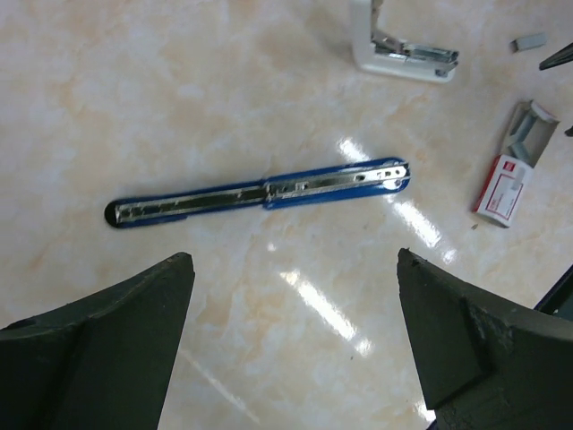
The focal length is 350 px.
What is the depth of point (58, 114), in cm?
32.2
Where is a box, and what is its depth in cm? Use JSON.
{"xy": [532, 127], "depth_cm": 37.8}
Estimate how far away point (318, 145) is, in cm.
35.2
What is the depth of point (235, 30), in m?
0.34
